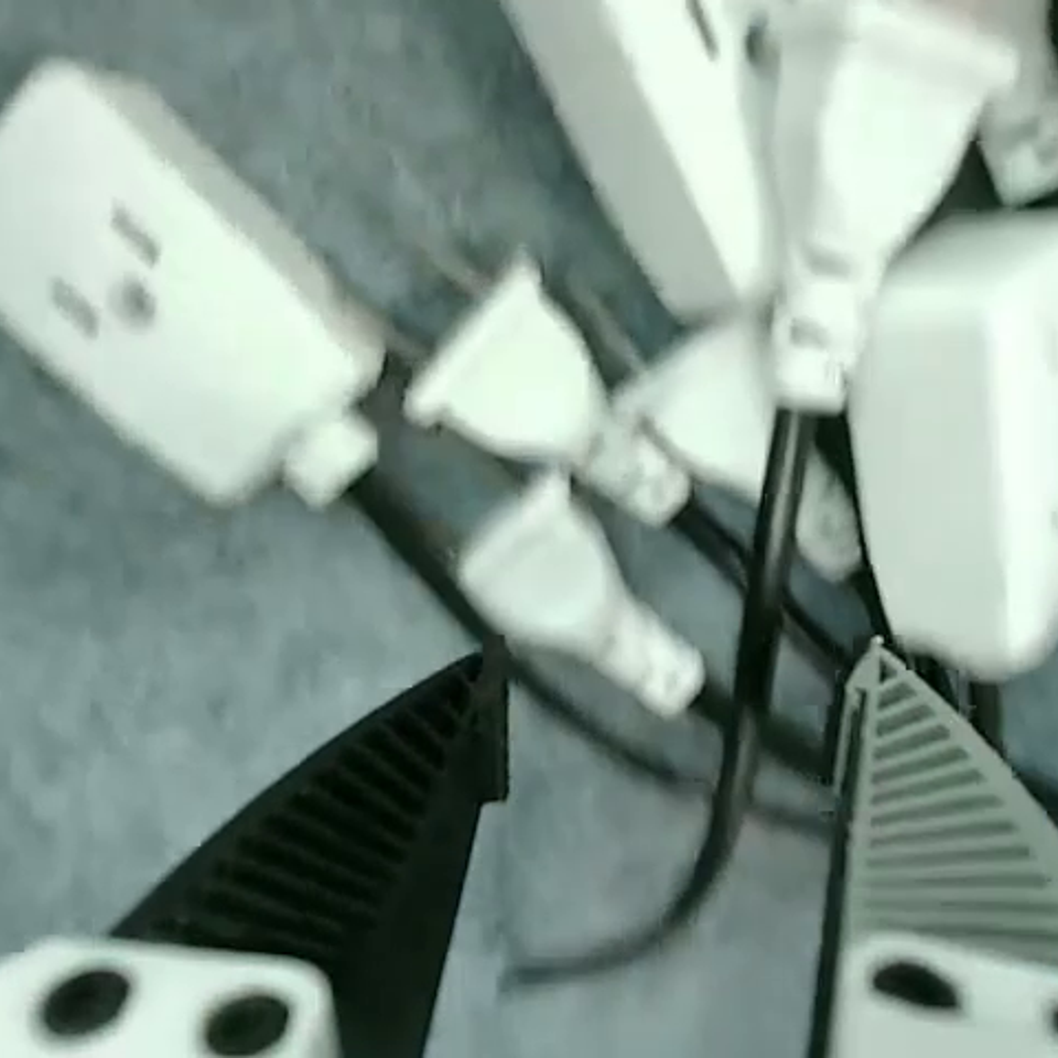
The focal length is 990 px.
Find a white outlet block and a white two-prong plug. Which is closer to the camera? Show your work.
White outlet block: at (986, 386), depth ≈ 10.5 cm
White two-prong plug: at (512, 380), depth ≈ 13.1 cm
Comparison: 10.5 < 13.1
Closer: white outlet block
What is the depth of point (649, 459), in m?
0.140
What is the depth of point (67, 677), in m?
0.159
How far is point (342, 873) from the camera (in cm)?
9.0
